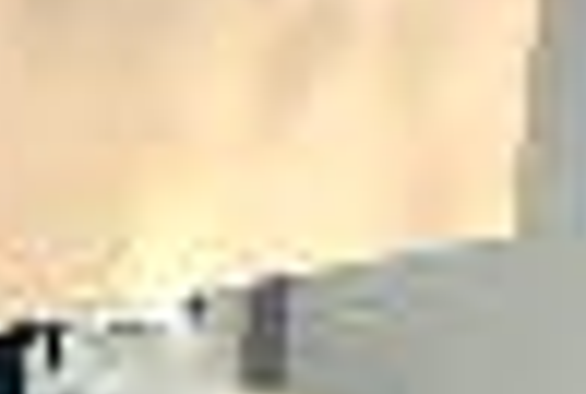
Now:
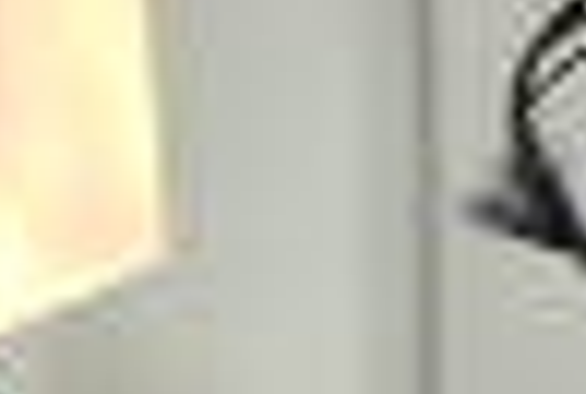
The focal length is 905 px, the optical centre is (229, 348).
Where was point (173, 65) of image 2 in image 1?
[540, 48]
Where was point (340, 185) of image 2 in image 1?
out of view
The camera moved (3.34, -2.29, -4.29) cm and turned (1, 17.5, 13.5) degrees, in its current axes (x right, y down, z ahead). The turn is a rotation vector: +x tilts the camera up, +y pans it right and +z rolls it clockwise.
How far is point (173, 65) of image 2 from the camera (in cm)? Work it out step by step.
Match in image 1: (540, 48)
Lens distortion: too large to triangulate
Depth: about 125.3 cm
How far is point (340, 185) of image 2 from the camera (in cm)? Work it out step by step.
Match in image 1: out of view, so can't triangulate
Depth: about 121.1 cm
